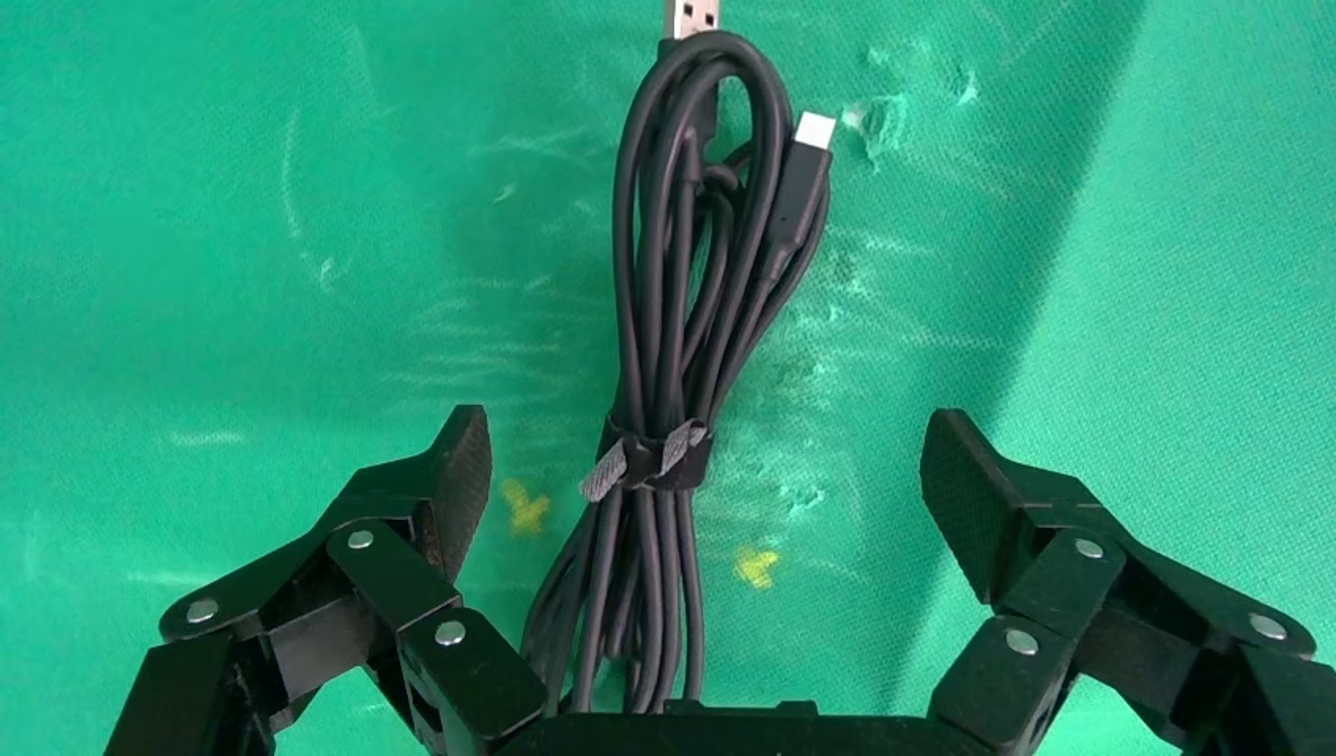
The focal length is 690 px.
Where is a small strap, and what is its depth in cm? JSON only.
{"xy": [642, 463], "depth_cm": 14.6}
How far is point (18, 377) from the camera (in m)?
0.169
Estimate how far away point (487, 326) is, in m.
0.165
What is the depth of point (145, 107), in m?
0.155
